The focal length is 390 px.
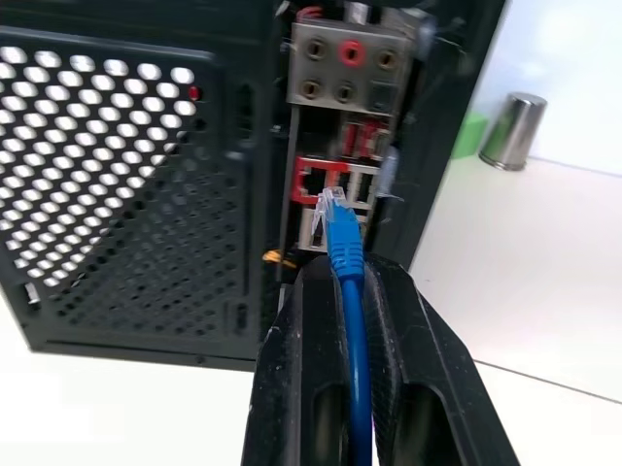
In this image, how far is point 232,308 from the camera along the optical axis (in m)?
0.19

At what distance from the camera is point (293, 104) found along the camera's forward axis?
13.4 cm

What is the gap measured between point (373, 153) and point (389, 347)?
0.10 meters

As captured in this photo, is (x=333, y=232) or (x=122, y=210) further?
(x=122, y=210)

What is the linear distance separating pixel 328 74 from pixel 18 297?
7.08 inches

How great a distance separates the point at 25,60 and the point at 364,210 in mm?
130

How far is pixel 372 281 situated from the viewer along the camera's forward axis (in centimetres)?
7.7

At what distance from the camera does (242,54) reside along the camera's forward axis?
0.12 m

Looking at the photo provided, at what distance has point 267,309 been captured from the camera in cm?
19.2

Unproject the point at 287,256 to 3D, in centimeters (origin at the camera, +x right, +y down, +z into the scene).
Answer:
(-0.9, 1.1, 17.3)

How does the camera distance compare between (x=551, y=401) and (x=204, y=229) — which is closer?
(x=204, y=229)

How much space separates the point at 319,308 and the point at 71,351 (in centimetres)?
19.9

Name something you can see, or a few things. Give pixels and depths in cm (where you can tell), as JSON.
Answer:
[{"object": "blue ethernet cable", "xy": [342, 248]}, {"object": "red-framed port", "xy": [313, 179], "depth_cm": 15.1}]

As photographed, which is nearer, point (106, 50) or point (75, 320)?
point (106, 50)

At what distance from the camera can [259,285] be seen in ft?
0.60

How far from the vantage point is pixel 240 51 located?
123 millimetres

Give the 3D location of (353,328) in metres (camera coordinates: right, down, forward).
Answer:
(0.009, 0.018, 0.074)

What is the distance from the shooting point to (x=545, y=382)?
0.771ft
